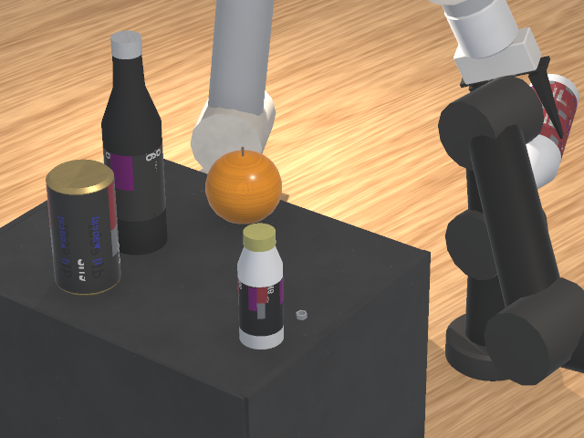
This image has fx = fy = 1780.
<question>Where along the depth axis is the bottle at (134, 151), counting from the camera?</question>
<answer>1.76 m.</answer>
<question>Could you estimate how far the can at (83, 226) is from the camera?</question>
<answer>1.71 m.</answer>
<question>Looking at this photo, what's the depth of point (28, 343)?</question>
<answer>1.77 m.</answer>
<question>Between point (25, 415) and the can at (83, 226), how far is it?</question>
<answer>0.23 m.</answer>
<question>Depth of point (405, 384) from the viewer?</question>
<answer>1.86 m.</answer>
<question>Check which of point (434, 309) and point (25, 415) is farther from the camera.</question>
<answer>Point (434, 309).</answer>
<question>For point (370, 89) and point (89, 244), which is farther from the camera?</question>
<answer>Point (370, 89).</answer>
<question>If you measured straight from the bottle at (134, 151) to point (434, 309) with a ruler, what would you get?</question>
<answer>0.55 m.</answer>
